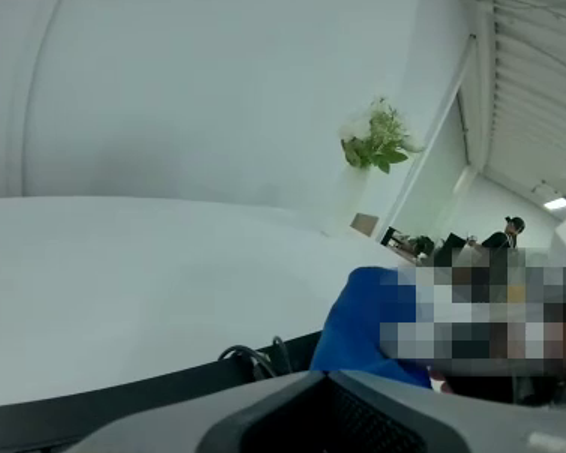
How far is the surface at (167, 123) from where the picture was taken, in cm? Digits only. 50.3
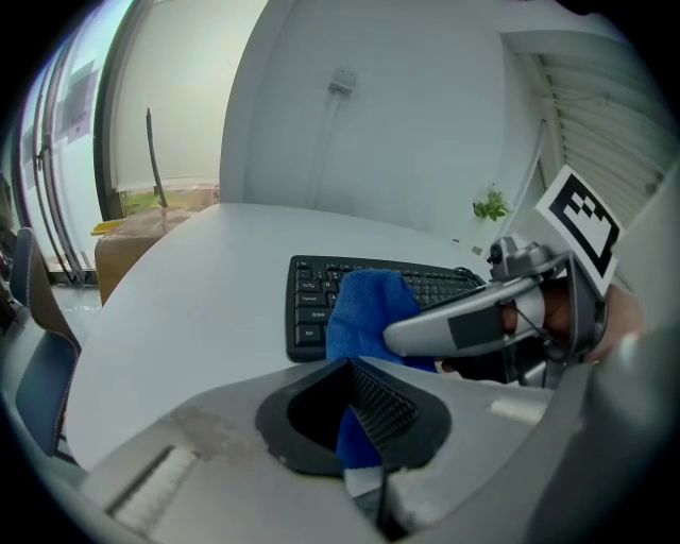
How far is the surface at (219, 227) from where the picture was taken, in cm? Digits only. 26.8
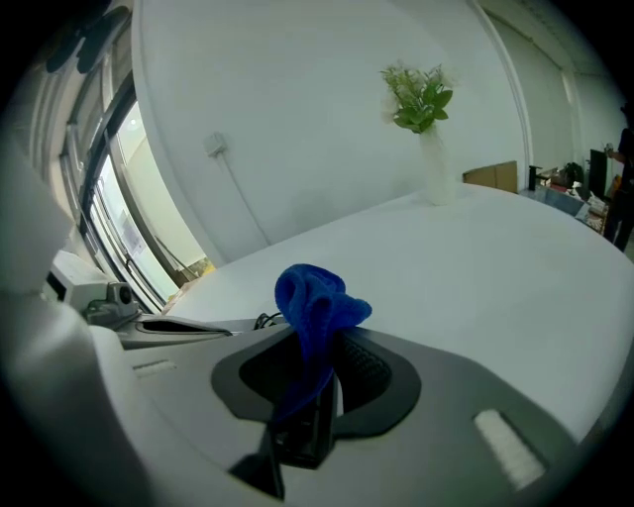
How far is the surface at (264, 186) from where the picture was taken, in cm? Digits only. 59.2
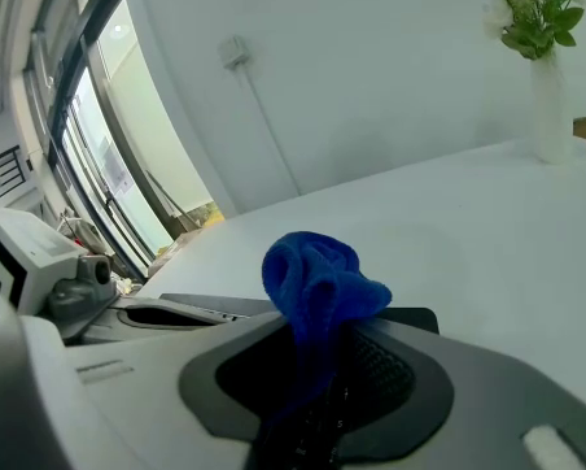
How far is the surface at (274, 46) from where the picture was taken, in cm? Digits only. 43.7
